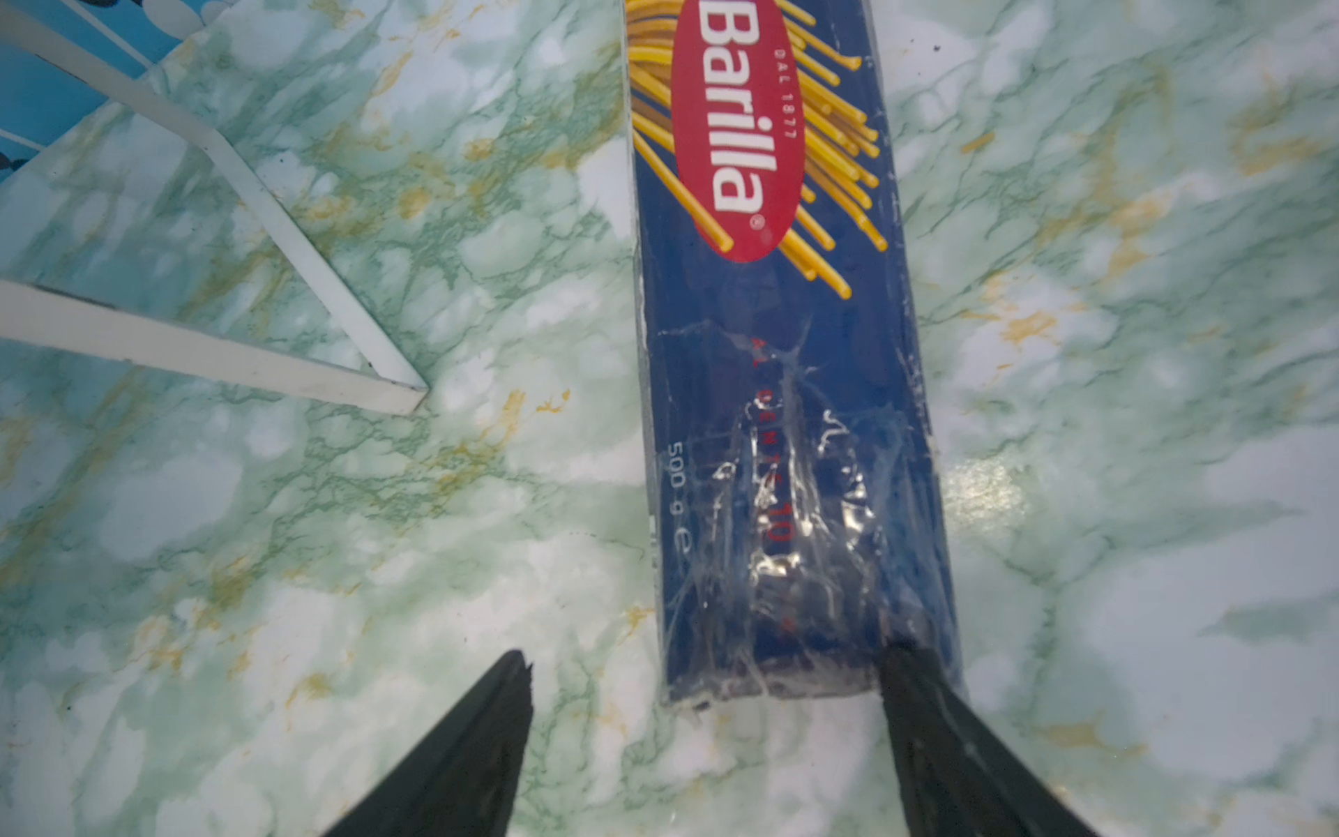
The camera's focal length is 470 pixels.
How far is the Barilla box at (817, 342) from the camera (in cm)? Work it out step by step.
Actual size ≈ 6.1 cm
Endpoints: (643, 354), (916, 336)
Apparent size = sqrt((916 - 643)^2 + (354 - 336)^2) = 274 px
Depth = focal length * actual size / apparent size = 470 * 6.1 / 274 = 10.5 cm
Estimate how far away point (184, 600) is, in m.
0.190
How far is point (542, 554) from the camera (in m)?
0.153
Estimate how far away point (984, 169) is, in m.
0.139
